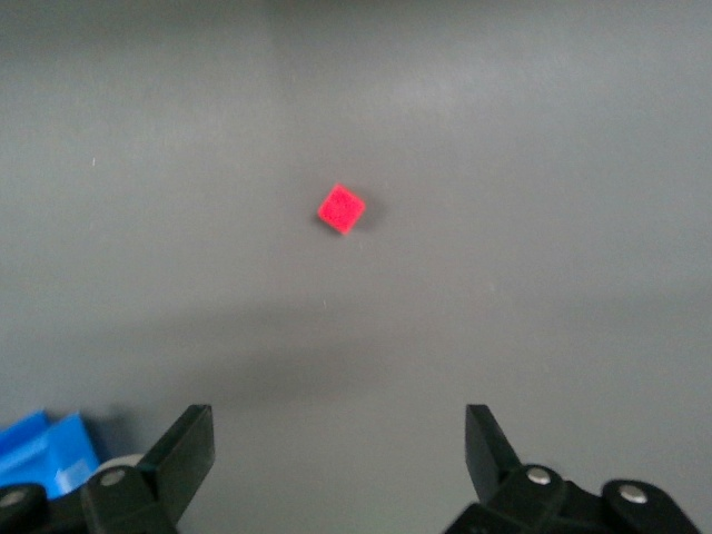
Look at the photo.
Prompt: What is the depth value of the spot at pixel column 308, row 382?
Response: About 19.8 inches

Prompt: I'd like the distance from the camera to the spot at pixel column 82, row 27.
Response: About 16.9 inches

Prompt: How far is the spot at pixel column 621, row 438 from where the picture was taken?
Response: About 20.3 inches

Prompt: please estimate depth for the spot at pixel column 365, row 454
Response: About 20.5 inches

Prompt: i need the depth for the spot at pixel column 650, row 205
Response: About 18.1 inches

Prompt: The spot at pixel column 166, row 326: less than 50 inches from camera? True or false?
Response: True

